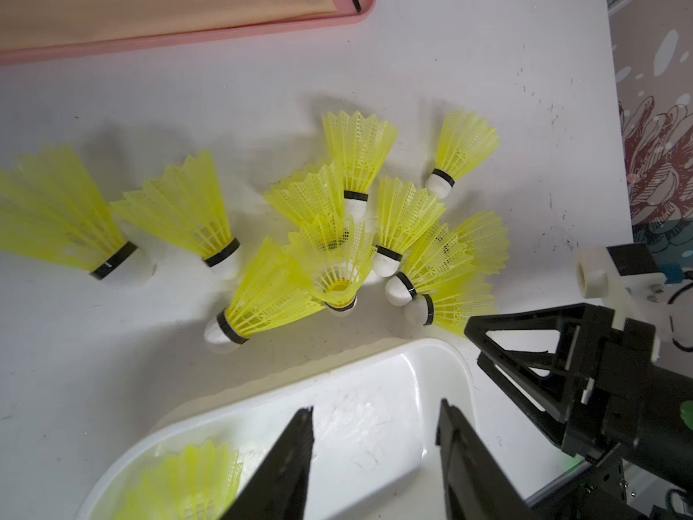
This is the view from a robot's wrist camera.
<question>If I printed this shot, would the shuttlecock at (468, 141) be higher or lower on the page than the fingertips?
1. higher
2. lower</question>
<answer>1</answer>
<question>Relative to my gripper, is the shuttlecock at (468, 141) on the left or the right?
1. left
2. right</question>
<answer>2</answer>
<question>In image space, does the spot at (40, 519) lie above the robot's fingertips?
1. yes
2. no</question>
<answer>2</answer>
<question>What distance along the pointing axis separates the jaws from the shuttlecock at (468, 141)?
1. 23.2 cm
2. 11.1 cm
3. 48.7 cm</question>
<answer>1</answer>
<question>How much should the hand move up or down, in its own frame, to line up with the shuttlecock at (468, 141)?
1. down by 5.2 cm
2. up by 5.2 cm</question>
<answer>2</answer>
